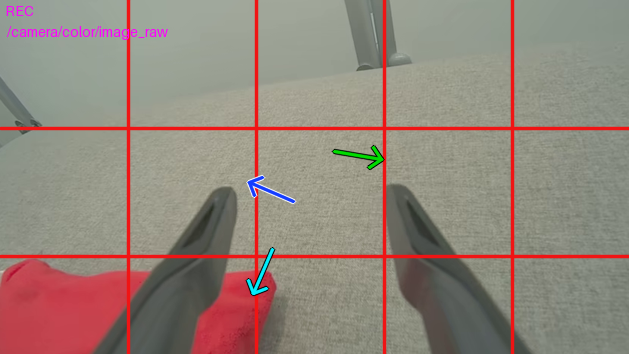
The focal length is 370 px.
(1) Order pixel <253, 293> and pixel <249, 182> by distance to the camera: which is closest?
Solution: pixel <253, 293>
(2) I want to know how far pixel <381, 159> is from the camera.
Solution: 250 millimeters
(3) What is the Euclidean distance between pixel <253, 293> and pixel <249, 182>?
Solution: 110 millimeters
